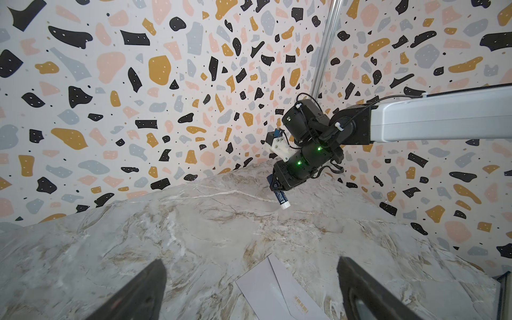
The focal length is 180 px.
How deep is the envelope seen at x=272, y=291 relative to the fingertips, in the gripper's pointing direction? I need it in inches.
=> 6.4 inches
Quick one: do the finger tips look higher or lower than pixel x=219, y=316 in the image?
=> higher
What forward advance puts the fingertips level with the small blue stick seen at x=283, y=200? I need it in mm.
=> 342 millimeters
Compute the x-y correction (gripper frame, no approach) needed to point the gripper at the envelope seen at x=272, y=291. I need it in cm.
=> 4.5 centimeters to the right and 29.0 centimeters down
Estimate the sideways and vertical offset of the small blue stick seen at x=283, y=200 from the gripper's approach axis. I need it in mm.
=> 89 millimeters to the right and 206 millimeters down
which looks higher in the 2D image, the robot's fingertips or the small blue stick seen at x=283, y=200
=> the small blue stick seen at x=283, y=200
